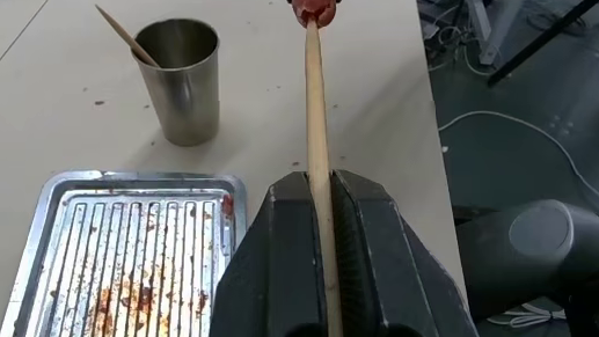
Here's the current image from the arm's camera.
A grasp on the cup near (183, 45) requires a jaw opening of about 51 mm.
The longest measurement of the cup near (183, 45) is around 93 mm.
